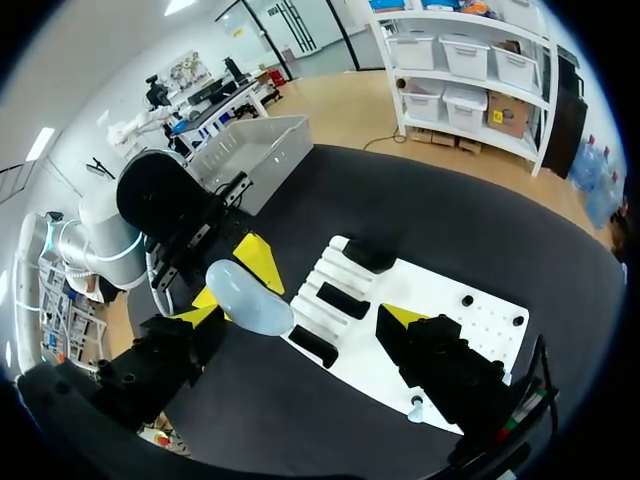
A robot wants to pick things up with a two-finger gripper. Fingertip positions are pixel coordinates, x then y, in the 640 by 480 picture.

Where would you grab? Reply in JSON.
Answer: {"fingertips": [[360, 278], [378, 246]]}

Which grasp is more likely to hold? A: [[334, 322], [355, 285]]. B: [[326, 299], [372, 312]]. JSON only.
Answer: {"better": "A", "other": "finger_hits_object"}

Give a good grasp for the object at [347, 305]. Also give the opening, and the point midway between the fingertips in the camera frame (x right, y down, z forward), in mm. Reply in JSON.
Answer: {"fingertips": [[336, 319], [354, 288]], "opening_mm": 43, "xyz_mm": [44, 82, 233]}

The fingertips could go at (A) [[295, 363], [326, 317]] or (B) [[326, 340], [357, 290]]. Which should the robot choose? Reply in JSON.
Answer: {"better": "A", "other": "finger_hits_object"}

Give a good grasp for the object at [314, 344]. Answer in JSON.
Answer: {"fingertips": [[308, 361], [329, 331]]}

